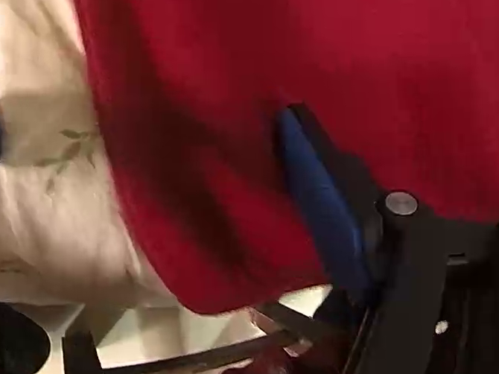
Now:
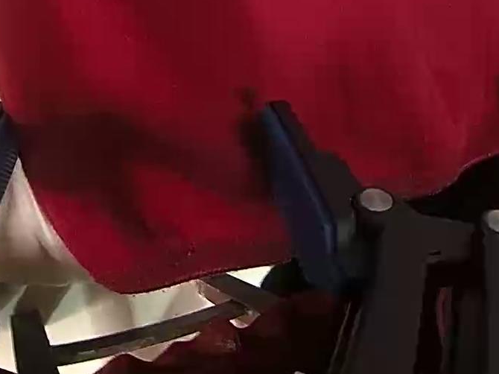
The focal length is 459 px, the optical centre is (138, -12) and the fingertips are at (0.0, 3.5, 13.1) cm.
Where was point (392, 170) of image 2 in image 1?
[453, 198]
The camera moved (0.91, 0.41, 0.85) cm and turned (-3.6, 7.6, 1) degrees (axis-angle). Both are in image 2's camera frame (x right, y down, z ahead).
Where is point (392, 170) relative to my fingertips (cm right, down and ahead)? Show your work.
Same point in image 1: (453, 198)
Lens distortion: too large to triangulate
Estimated depth ≈ 13.6 cm
Right of the camera ≈ 9.0 cm
Down from the camera ≈ 6.5 cm
Offset = (right, down, depth) - fingertips = (9.0, 6.5, 13.6) - (0.0, 3.5, 13.1) = (9.0, 3.0, 0.5) cm
If I closed now, would that point be between the fingertips? no
